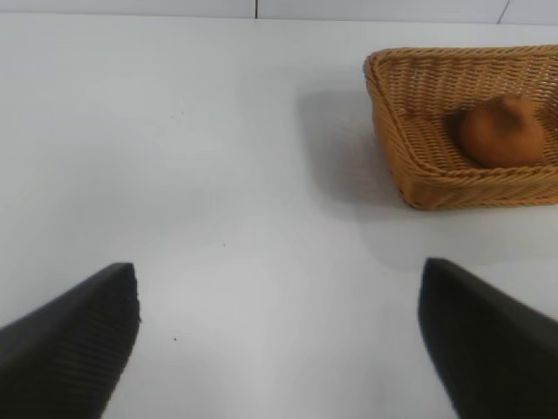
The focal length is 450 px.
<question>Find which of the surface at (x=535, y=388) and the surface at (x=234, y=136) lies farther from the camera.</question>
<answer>My answer is the surface at (x=234, y=136).</answer>
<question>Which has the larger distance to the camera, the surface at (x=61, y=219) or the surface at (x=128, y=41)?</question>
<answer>The surface at (x=128, y=41) lies farther out.</answer>
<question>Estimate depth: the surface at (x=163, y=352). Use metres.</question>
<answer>0.355 meters, roughly.</answer>
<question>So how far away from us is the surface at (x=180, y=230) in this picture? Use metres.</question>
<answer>The camera is 0.429 meters from the surface at (x=180, y=230).</answer>
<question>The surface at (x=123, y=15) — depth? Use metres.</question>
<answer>About 0.655 meters from the camera.</answer>
